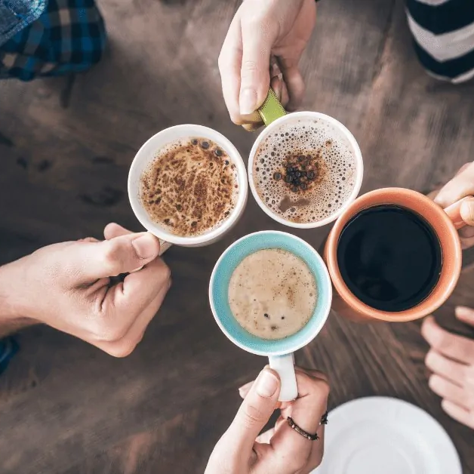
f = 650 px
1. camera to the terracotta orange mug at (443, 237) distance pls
~43.9 centimeters
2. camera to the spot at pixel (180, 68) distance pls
~58.6 centimeters
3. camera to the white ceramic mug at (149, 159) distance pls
~46.9 centimeters
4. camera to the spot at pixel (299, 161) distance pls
~46.9 centimeters
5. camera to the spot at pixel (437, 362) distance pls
~55.1 centimeters
